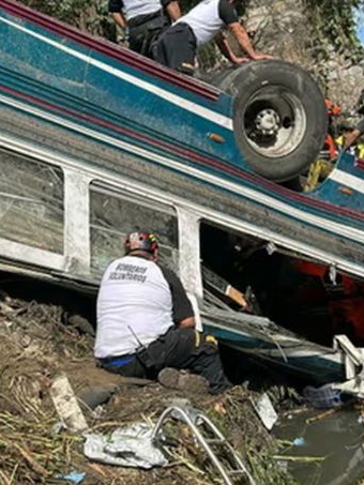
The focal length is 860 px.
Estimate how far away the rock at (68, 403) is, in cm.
410.5
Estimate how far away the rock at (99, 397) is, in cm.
430.1
